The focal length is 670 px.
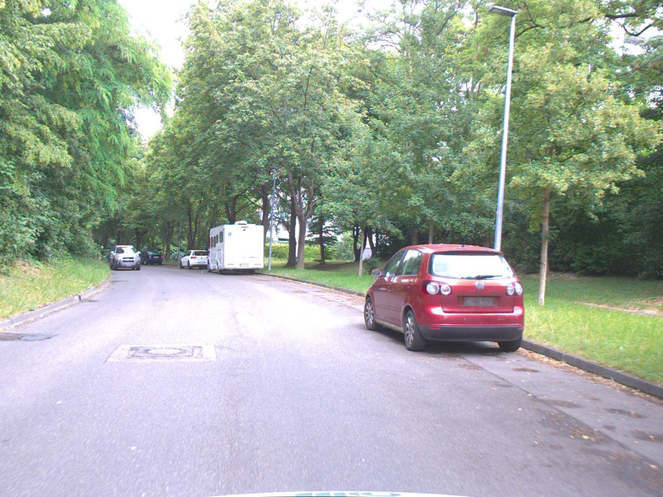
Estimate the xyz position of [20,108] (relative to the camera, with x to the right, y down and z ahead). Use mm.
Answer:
(-7550, -3235, 15994)

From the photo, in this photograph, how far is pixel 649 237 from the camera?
2423 centimetres

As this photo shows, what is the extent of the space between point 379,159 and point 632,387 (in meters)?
14.0

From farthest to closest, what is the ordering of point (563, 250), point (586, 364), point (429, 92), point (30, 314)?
point (563, 250) → point (429, 92) → point (30, 314) → point (586, 364)

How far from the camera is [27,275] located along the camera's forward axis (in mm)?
18401

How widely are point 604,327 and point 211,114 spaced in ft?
105

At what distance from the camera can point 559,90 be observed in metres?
13.5

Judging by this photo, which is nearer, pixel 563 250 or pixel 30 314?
pixel 30 314

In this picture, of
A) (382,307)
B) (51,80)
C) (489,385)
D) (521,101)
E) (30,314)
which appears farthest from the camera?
(51,80)

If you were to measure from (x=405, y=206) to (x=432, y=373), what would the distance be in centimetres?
1529

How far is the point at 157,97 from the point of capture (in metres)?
21.3

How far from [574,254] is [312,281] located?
435 inches

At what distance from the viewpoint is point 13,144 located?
15151 mm

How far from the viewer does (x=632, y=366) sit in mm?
8035

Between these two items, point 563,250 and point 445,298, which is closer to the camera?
point 445,298

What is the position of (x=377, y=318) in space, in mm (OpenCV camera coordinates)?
(837, 1209, 12233)

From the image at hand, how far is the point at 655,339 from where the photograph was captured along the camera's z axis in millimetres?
9478

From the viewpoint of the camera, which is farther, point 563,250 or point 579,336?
point 563,250

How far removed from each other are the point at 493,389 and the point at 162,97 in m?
16.9

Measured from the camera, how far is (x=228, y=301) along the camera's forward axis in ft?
60.0

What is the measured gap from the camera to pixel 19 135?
15194 millimetres

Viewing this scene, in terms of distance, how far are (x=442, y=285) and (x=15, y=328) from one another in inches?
291

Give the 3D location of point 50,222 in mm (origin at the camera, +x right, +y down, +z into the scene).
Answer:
(-9854, -859, 23206)
